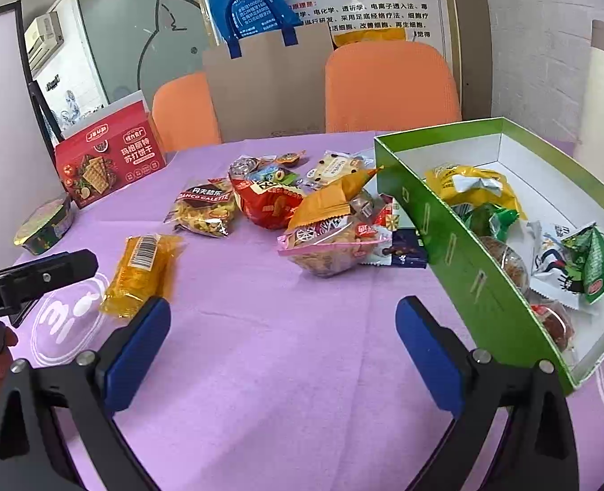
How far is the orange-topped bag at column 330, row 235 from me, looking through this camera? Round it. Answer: Somewhere near 21 cm.
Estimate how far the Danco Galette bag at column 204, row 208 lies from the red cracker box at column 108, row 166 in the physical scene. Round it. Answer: Approximately 33 cm.
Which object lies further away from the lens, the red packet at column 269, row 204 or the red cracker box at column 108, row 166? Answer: That's the red cracker box.
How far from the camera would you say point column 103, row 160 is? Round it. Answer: 42 cm.
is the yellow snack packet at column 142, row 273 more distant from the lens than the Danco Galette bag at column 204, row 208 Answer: no
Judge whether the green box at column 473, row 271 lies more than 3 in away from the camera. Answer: yes
